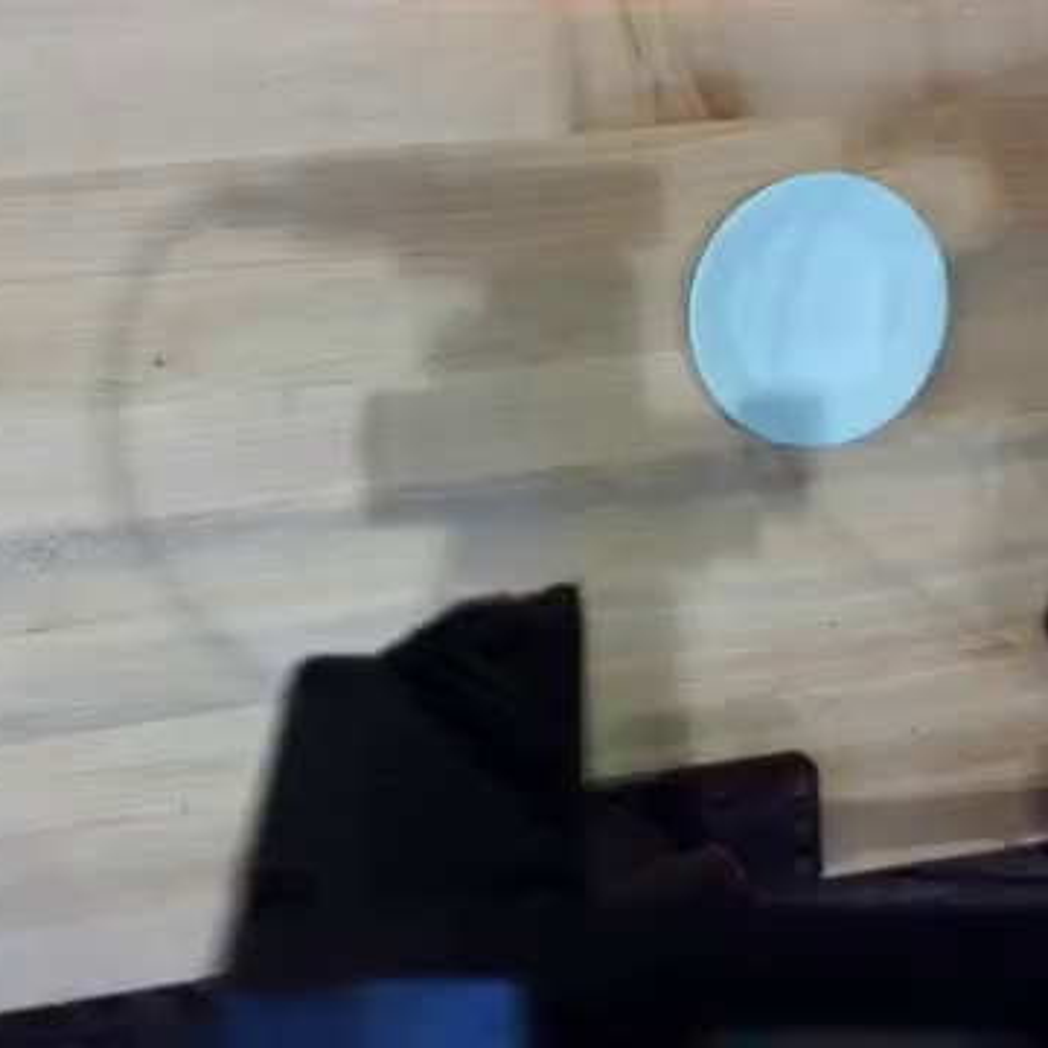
the blue plate real width (cm):
11.6
distance from camera to the blue plate (cm):
45.8
